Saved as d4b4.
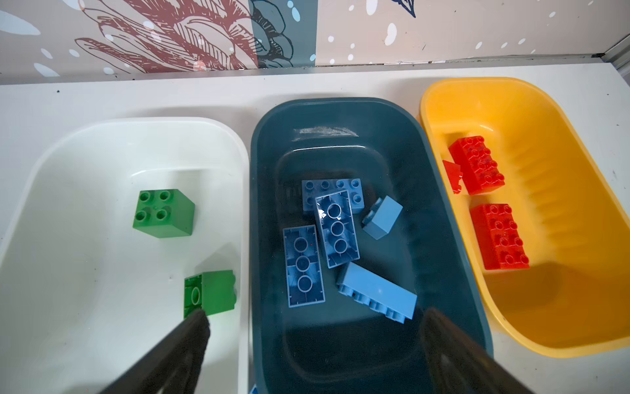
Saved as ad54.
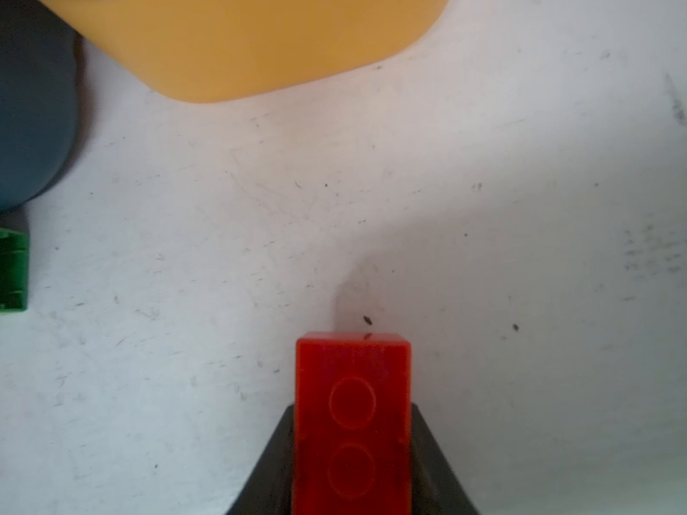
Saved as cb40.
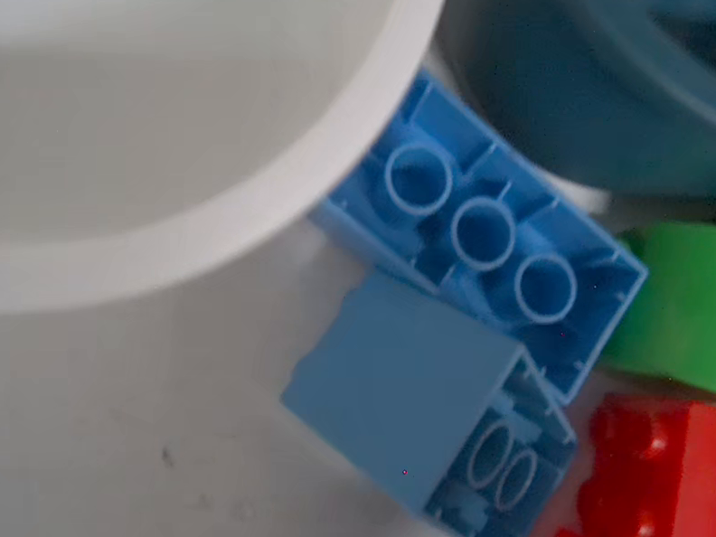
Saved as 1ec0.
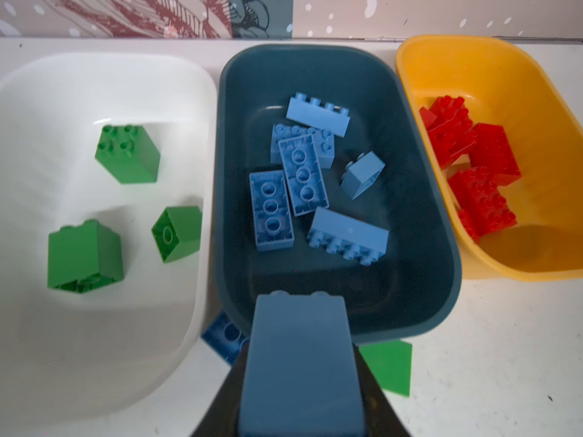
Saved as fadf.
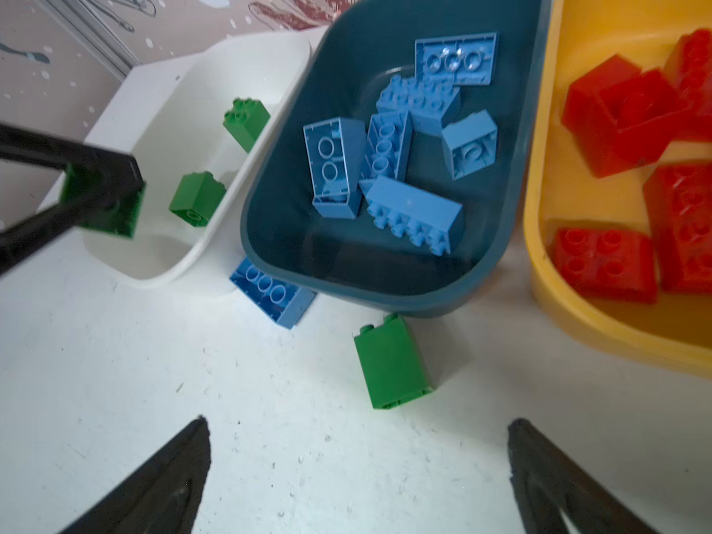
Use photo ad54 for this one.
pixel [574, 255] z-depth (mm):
106
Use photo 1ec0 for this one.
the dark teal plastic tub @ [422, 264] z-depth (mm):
194
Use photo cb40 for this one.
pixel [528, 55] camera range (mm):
104
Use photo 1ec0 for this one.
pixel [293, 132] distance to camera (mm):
244
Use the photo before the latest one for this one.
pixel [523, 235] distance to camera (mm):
247
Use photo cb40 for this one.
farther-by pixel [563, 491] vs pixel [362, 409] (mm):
27
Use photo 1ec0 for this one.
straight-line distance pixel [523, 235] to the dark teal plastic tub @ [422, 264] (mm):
146
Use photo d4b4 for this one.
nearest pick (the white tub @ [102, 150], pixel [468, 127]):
white tub @ [102, 150]
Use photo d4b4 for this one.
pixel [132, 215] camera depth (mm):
224
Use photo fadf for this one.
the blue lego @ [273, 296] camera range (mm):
221
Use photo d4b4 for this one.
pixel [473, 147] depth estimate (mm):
266
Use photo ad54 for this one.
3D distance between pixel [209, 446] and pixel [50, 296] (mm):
89
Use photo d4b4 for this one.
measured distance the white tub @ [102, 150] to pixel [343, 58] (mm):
325
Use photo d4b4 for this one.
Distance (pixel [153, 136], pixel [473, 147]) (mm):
348
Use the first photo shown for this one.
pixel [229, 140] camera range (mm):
199
